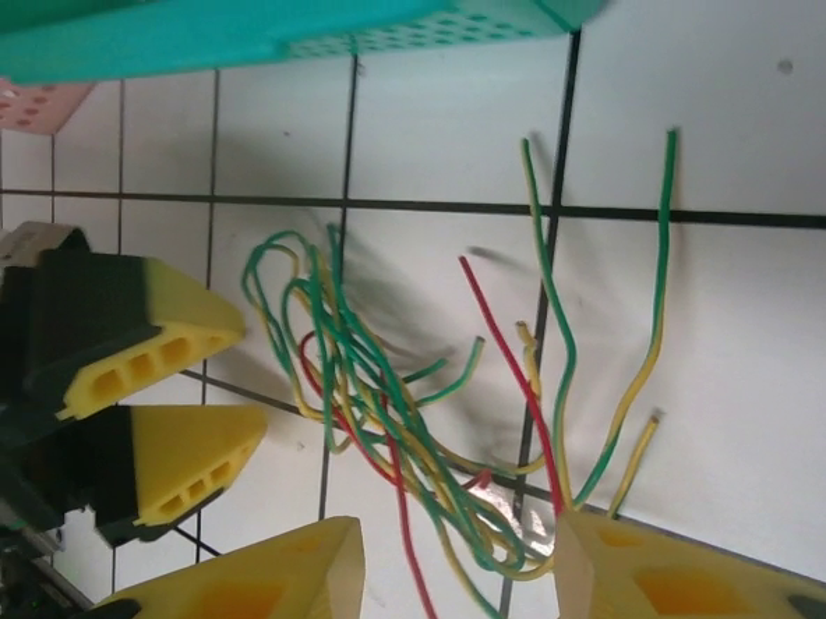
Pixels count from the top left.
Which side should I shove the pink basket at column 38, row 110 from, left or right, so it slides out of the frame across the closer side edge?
right
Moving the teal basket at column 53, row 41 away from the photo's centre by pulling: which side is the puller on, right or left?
left
